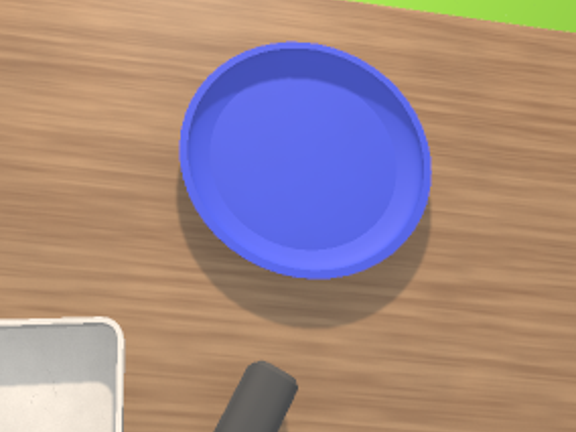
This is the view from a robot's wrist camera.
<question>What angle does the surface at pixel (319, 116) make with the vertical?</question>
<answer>about 90 degrees</answer>
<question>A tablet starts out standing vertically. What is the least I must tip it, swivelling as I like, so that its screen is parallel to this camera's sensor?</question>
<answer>about 69 degrees</answer>
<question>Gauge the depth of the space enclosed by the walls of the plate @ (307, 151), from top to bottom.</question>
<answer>about 9 mm</answer>
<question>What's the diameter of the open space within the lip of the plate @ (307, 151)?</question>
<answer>about 138 mm</answer>
